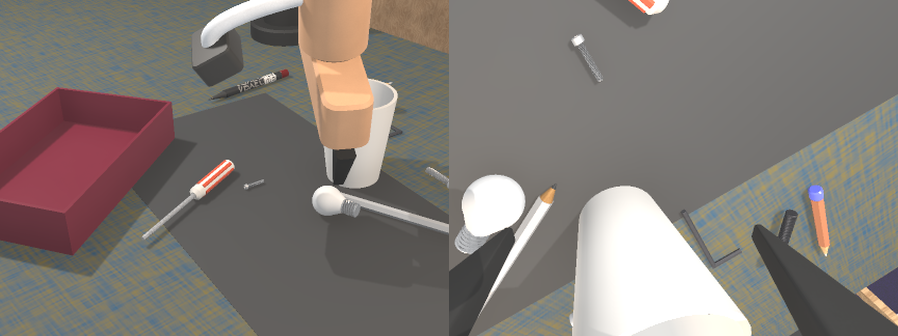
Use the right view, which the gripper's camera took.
Operator: Estimate depth: the pencil at (524, 233).
Robot: About 14.0 centimetres.
Operator: How far left/right must the TCP travel to sit in line with the hex key?
Robot: Right: 4.7 centimetres.
Operator: For the tool to point directly at the bolt at (587, 55), does it move up or down in the camera picture?
Robot: Up.
Operator: You're looking through the wrist camera. How would you move to aim straight at the pencil at (524, 233)?
Robot: Left: 5.5 centimetres, down: 1.5 centimetres.
Operator: Per the end effector's camera, does it need to go up or down to point at the hex key?
Robot: Down.
Operator: How far do I need to slide sideways to line up with the bolt at (587, 55)?
Robot: Left: 1.8 centimetres.
Operator: Work out how far the bolt at (587, 55) is from the camera's viewpoint.
Robot: About 11.0 centimetres.
